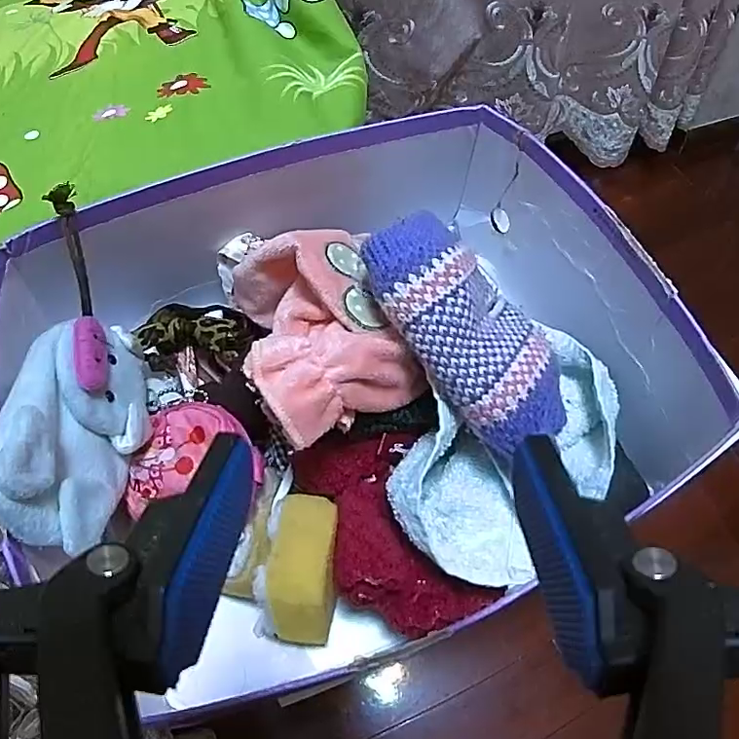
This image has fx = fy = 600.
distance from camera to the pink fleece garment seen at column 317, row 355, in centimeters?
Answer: 24.4 centimeters from the camera.
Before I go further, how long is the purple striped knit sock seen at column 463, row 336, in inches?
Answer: I'd put the purple striped knit sock seen at column 463, row 336 at 4.5 inches.
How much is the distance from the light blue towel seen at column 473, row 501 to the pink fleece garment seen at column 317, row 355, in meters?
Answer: 0.091 meters or so.
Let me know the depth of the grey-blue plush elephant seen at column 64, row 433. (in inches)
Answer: Estimated at 8.4 inches.
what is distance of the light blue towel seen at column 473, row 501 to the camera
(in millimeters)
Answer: About 242 millimeters.
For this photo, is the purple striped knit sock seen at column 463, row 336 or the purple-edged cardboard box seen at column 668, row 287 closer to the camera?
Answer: The purple striped knit sock is in front.
